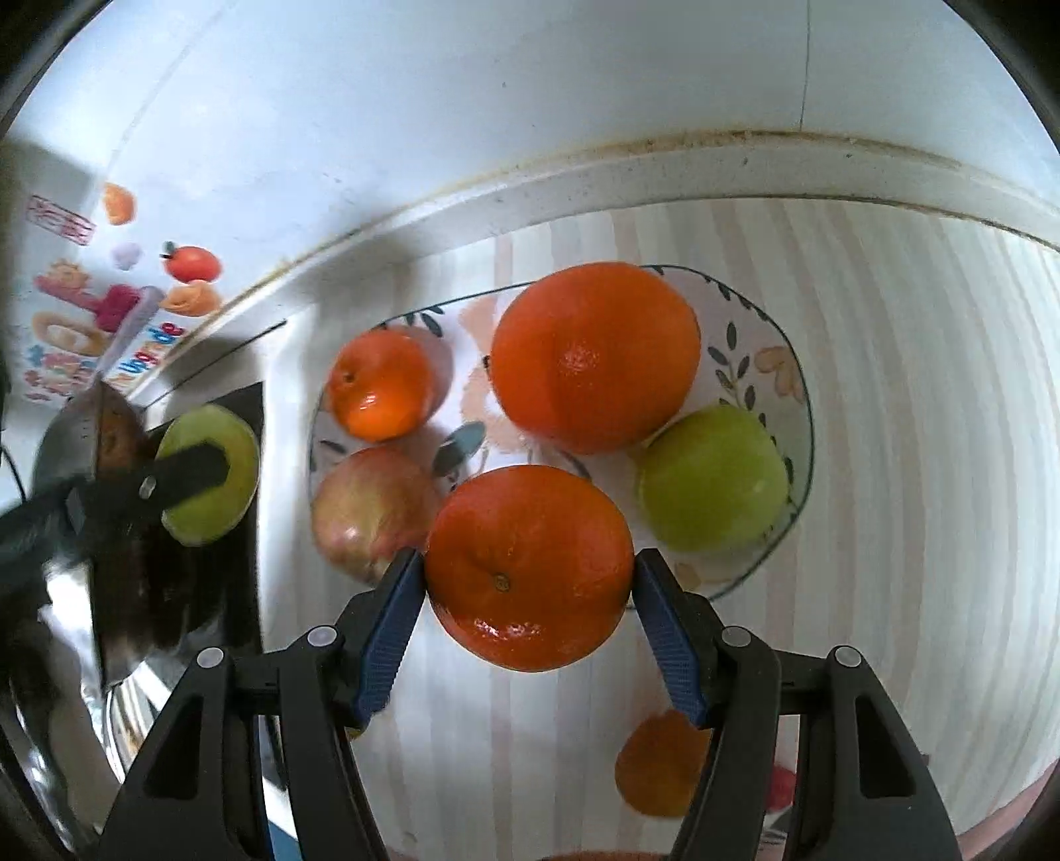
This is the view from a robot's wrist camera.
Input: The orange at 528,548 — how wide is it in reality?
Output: 5.7cm
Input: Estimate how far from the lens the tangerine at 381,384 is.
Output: 19.4cm
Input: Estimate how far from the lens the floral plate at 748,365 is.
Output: 16.6cm
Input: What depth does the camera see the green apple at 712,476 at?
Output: 12.7cm
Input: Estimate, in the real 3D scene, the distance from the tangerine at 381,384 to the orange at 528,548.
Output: 13.3cm
